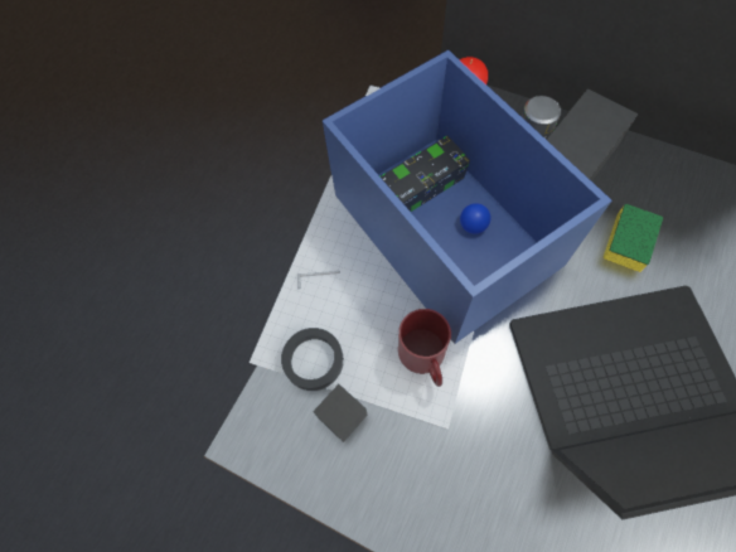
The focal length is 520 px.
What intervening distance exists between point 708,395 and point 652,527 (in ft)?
0.76

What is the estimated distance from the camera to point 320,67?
2067 mm

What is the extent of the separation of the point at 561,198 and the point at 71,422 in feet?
4.84

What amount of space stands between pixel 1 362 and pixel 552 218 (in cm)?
166.2

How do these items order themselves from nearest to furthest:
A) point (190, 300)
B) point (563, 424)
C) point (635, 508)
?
1. point (635, 508)
2. point (563, 424)
3. point (190, 300)

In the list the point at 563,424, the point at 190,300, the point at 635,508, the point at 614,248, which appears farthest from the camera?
the point at 190,300

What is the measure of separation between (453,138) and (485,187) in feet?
0.38

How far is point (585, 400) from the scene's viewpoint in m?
0.84

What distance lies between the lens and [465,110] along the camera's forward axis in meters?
0.93

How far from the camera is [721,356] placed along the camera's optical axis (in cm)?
86.7

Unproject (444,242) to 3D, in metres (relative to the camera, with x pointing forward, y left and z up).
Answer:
(0.981, -0.144, 0.064)

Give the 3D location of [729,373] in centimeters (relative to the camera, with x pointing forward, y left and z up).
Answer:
(85.5, -59.3, -16.0)

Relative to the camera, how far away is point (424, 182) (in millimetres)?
962

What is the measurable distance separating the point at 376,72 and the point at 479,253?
4.374ft

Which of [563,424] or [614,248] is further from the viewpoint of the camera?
[614,248]

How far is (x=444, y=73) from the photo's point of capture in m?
0.92

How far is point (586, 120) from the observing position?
97.4 cm

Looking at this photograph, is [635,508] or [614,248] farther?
[614,248]

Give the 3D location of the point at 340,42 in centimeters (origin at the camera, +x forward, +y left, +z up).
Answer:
(212.1, 11.2, 96.5)

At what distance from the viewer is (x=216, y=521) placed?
55.02 inches

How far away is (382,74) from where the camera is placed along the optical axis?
6.686 feet

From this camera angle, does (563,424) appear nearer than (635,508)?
No

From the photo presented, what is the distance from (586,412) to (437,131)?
23.64 inches
